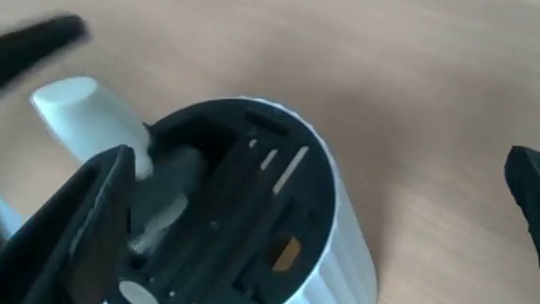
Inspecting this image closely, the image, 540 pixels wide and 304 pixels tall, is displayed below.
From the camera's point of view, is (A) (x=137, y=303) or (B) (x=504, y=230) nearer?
(A) (x=137, y=303)

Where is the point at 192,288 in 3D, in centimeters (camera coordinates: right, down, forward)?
(-4.1, 7.2, 26.2)

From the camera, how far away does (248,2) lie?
679mm

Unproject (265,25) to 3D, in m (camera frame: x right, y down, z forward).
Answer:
(-0.005, -0.163, 0.645)

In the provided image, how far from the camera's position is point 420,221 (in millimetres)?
451

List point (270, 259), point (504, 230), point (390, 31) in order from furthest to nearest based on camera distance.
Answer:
1. point (390, 31)
2. point (504, 230)
3. point (270, 259)

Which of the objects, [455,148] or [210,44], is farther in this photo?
[210,44]

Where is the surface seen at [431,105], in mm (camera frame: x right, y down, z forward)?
(170, -49, 517)

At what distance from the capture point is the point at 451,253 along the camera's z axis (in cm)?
42.8

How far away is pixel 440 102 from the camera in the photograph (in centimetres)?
51.7

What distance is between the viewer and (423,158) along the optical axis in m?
0.48

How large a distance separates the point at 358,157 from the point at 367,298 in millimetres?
166

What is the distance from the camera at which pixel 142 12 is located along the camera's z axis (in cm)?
72.3

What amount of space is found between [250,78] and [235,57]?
0.04 m

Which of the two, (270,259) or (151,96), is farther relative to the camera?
(151,96)

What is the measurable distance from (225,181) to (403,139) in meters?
0.27

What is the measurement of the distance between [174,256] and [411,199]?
10.50 inches

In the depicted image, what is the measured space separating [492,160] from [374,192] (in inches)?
4.55

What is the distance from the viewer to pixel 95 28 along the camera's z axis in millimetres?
729

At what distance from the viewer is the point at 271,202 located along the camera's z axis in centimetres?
27.6

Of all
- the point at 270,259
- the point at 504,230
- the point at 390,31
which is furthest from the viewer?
the point at 390,31

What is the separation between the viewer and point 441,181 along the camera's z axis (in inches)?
18.40

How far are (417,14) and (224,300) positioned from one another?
461mm
